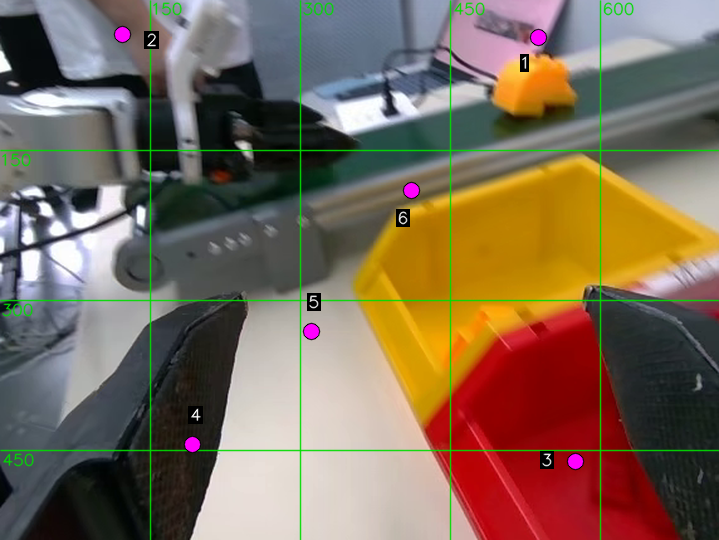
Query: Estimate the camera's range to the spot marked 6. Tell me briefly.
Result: 36.1 centimetres or so.
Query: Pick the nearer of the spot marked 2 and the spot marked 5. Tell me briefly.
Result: Closer: the spot marked 5
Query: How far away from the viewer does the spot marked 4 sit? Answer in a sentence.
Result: The depth is 7.3 centimetres.
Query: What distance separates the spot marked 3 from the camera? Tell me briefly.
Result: Roughly 24.0 centimetres from the viewpoint.
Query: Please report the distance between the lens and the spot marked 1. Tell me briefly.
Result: 92.0 centimetres or so.
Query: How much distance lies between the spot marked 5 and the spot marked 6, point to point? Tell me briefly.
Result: ~12.4 centimetres
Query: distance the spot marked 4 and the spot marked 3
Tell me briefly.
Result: roughly 22.1 centimetres
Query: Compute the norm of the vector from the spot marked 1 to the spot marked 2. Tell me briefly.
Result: Around 73.4 centimetres, point to point.
